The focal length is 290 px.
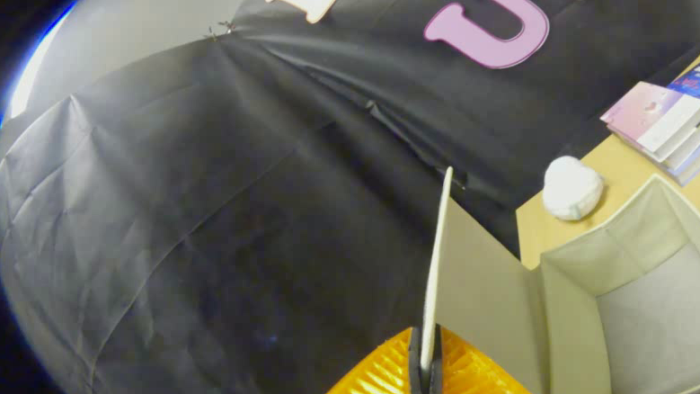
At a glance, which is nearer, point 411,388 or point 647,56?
point 411,388

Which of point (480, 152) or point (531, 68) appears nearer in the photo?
point (531, 68)

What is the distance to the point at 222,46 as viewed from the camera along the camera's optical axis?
0.81m

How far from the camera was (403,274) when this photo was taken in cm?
53.3

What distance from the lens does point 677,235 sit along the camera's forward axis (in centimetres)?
18.1

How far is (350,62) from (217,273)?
790 millimetres

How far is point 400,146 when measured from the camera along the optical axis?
2.695ft

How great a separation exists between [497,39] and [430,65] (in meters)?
0.22

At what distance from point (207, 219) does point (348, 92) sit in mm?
639

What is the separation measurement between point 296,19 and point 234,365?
3.626 feet

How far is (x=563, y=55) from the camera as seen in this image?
1.830 ft

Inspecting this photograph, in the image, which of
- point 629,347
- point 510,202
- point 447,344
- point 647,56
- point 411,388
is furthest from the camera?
point 510,202

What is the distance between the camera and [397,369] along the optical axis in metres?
0.09

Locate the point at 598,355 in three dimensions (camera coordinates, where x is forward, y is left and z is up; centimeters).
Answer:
(19.3, -26.3, -20.6)

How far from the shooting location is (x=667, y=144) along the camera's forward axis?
244 millimetres

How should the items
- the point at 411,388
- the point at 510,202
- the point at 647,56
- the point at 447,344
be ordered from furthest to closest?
the point at 510,202, the point at 647,56, the point at 447,344, the point at 411,388

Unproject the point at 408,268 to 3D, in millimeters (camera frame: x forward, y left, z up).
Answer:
(546, -109, -159)

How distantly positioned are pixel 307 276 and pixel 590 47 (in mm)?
932

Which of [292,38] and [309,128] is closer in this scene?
[309,128]

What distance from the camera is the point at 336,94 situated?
0.88 meters

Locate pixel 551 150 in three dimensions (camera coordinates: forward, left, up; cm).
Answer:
(72.3, -58.6, 17.5)

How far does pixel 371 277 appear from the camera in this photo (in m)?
0.50

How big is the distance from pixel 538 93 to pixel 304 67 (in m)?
0.74
